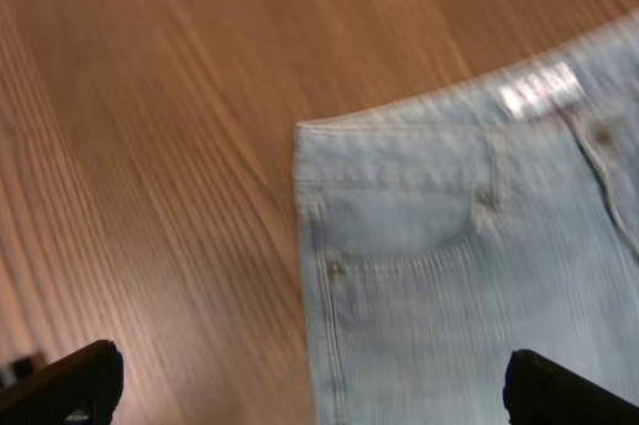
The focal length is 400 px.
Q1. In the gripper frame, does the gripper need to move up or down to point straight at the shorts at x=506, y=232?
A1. down

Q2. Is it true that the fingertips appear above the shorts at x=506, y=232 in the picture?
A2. no

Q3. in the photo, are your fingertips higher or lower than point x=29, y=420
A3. higher

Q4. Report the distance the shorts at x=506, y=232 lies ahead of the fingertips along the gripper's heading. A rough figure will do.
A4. about 17 cm

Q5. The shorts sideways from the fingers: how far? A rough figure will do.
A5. right by 13 cm

